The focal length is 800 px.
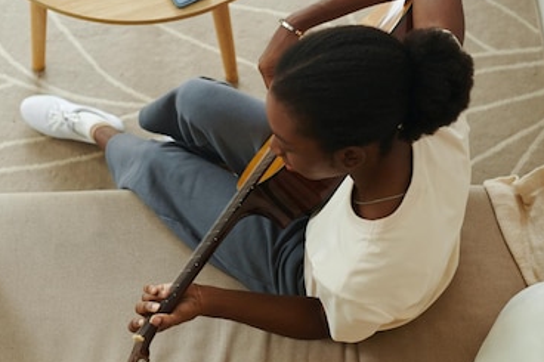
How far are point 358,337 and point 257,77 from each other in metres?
0.95

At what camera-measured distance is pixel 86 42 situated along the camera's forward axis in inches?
81.7

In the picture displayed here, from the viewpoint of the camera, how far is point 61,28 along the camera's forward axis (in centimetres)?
208

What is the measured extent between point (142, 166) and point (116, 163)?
0.42 ft

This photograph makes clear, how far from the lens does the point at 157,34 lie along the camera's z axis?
2111 mm

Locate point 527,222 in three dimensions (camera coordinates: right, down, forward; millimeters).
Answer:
(474, 76, 1528)

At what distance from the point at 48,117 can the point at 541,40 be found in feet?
4.43

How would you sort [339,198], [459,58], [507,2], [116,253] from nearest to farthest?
[459,58] < [339,198] < [116,253] < [507,2]

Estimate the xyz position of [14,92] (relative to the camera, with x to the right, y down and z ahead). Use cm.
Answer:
(-66, -23, 200)

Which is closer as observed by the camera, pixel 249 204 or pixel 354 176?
pixel 354 176

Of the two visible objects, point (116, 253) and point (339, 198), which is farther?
point (116, 253)

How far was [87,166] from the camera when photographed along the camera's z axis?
195 cm

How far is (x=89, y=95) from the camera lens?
6.63 ft

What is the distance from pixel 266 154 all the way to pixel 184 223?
237 mm

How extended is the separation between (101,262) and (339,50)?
2.27 feet

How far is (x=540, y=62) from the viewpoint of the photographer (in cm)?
220

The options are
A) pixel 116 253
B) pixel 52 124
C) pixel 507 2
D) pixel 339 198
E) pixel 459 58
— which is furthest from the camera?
pixel 507 2

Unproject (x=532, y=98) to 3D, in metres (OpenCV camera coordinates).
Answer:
(0.69, -0.22, 2.15)

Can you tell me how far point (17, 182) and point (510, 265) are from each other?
1.14m

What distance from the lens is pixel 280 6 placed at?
218 cm

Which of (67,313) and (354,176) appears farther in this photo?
(67,313)

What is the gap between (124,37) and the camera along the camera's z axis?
2.10 metres

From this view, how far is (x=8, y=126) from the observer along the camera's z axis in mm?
1965
